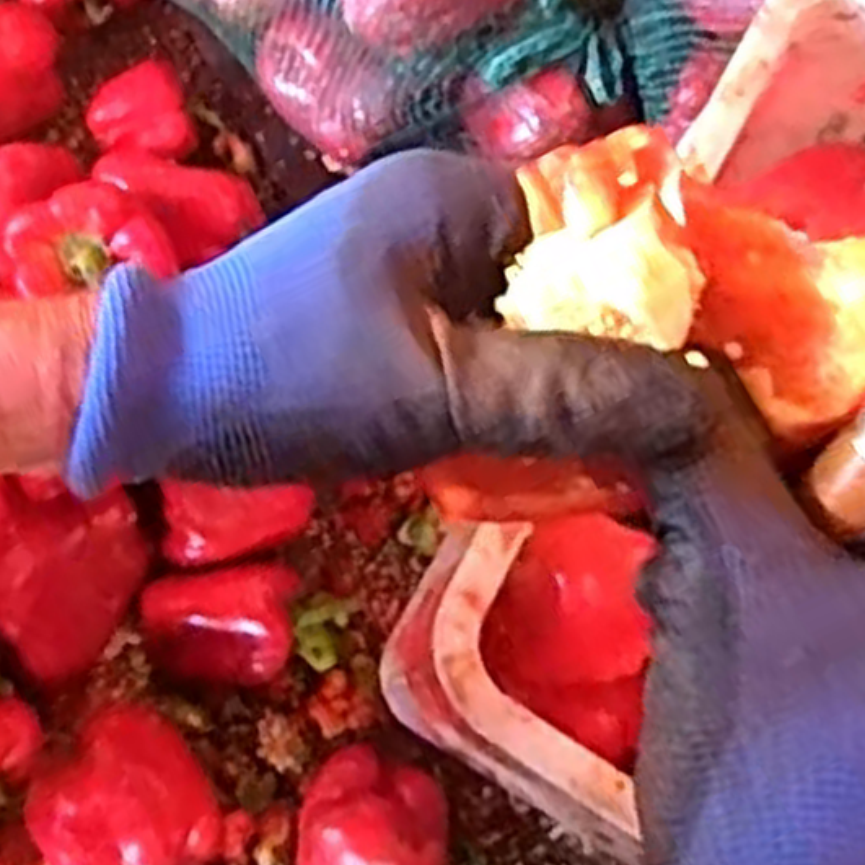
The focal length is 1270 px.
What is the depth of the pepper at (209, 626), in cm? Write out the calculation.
Endpoints: (139, 623), (293, 623)
Physical span ≈ 9.2 cm
Span in the image = 293 − 139 = 154 px
Distance = focal length × physical span ÷ span in the image = 1270 × 9.2 ÷ 154 = 75.9 cm
